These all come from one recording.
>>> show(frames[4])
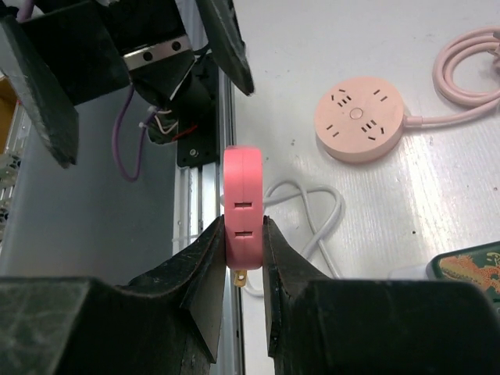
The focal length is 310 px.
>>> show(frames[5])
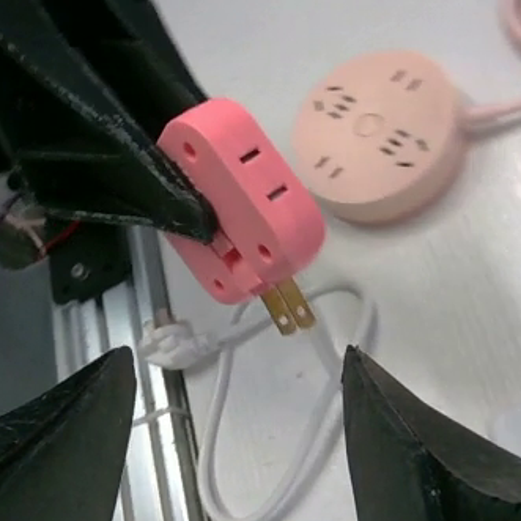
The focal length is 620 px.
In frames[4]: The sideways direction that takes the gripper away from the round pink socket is left.
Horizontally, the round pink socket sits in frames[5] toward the right.
